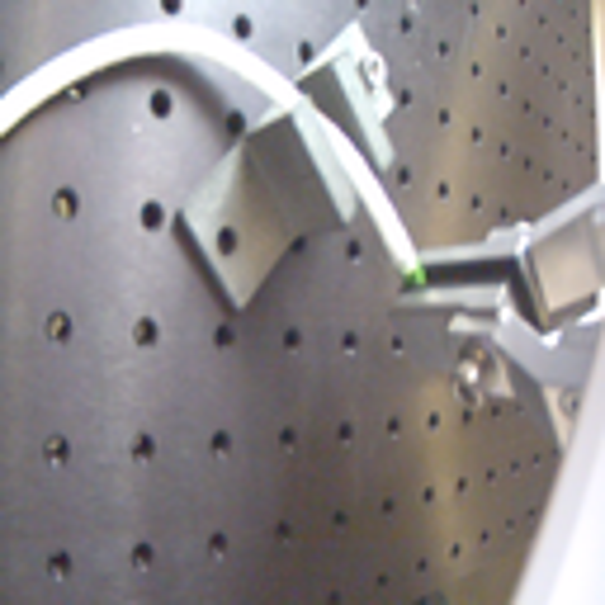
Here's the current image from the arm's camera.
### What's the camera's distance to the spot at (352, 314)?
About 17.5 centimetres.

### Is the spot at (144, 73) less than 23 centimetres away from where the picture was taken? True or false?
true

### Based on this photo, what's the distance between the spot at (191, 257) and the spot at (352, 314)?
approx 6.2 centimetres

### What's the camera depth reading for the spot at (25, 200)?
About 11.1 centimetres from the camera.

